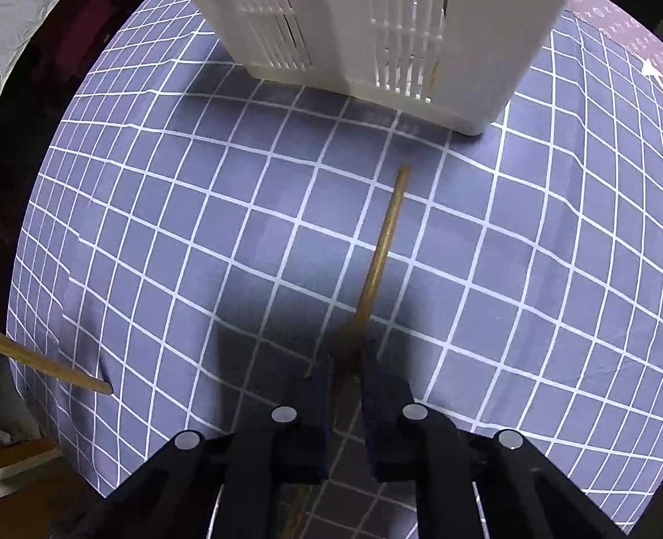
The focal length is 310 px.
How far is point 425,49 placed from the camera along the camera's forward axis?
8.3cm

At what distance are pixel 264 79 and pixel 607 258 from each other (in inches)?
8.15

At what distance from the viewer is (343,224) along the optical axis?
13.4 cm

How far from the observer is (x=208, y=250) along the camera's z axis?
0.144 m

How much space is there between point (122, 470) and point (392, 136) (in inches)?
10.46

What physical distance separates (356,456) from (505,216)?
0.129 metres

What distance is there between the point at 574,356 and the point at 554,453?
2.08 inches

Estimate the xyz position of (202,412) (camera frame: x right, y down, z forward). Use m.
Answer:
(-0.067, 0.072, 0.138)

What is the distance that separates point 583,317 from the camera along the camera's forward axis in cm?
11.2

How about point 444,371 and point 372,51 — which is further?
point 444,371

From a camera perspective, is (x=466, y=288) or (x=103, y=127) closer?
(x=466, y=288)

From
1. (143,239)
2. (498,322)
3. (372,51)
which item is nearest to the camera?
(372,51)

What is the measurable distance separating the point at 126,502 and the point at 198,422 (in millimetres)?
102

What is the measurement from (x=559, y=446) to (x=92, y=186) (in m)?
0.328

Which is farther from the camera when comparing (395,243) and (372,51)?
(395,243)

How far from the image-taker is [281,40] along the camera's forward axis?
4.11 inches

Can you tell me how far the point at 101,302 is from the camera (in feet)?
0.509

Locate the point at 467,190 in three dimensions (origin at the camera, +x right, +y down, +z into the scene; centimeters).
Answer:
(6.0, -3.6, 12.6)

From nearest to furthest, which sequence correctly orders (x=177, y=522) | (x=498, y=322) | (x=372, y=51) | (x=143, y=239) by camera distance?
(x=177, y=522) < (x=372, y=51) < (x=498, y=322) < (x=143, y=239)

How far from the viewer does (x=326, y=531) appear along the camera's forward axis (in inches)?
4.81

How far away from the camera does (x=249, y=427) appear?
0.074 meters

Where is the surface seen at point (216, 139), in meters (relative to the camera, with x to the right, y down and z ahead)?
(-0.063, -0.070, 0.149)

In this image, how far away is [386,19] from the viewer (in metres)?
0.075
